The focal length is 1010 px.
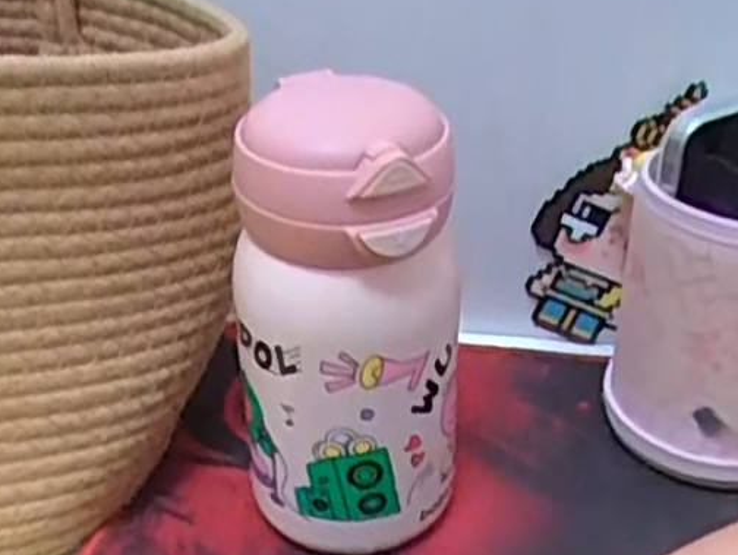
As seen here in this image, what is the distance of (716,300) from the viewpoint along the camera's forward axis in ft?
1.294

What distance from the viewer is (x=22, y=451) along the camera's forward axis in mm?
376

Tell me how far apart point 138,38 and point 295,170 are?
15.8 centimetres

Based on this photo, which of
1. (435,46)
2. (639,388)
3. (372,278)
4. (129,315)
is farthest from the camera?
(435,46)

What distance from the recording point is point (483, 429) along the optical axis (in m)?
0.469

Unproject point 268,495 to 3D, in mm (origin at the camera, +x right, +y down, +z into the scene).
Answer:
(-40, 86, 402)

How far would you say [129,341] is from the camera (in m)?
0.383

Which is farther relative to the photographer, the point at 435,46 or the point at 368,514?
the point at 435,46

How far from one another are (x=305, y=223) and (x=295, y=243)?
0.011 meters

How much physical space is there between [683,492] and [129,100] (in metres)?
0.284

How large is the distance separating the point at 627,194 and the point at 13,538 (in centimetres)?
30.6

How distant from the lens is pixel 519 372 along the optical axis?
0.511 meters

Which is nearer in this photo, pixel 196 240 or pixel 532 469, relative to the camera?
pixel 196 240

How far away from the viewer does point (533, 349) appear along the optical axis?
54.7 cm

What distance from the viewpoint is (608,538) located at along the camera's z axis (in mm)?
423

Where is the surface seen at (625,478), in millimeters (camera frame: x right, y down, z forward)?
(112, 88, 446)

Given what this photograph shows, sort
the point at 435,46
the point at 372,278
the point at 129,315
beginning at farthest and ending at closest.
the point at 435,46
the point at 129,315
the point at 372,278

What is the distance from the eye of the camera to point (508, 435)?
0.469m

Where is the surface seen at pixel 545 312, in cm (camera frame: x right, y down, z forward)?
(9.2, 1.8, 53.2)

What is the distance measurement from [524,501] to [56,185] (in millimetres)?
232

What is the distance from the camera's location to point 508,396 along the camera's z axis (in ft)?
1.618

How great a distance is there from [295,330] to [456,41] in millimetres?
195

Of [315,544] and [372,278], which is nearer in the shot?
[372,278]
